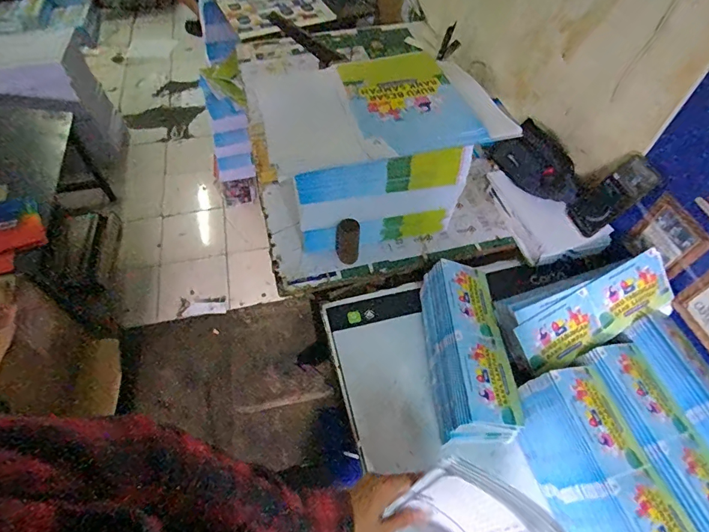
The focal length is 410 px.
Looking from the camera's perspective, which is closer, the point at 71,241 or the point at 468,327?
the point at 468,327

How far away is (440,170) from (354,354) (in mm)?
388

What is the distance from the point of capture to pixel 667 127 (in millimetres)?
727

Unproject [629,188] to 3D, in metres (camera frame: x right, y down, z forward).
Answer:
(0.540, -0.153, 0.804)

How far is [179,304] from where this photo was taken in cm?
181.6

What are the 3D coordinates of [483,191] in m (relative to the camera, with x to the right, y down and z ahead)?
(0.325, -0.188, 1.029)

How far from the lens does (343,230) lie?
2.733 feet

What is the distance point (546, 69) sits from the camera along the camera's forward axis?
3.407ft

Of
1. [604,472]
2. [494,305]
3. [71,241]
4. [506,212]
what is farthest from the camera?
[71,241]

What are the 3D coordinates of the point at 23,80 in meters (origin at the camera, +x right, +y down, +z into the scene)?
(-1.664, -0.931, 2.059)

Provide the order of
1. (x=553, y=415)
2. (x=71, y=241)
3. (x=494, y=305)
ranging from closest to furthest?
(x=553, y=415)
(x=494, y=305)
(x=71, y=241)

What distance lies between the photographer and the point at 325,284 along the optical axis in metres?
0.863

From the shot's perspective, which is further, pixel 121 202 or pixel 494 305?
pixel 121 202

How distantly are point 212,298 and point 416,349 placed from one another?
127.9cm

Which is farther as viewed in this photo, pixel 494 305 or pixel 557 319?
pixel 494 305

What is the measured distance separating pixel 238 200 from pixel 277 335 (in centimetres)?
81.7

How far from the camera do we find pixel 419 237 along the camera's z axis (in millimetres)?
928

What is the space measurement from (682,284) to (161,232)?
204.0 cm

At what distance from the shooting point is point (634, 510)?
53.3cm

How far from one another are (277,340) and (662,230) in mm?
1421

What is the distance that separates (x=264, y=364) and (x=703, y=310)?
4.386 feet

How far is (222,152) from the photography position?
2187 millimetres

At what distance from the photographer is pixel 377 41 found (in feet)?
5.159
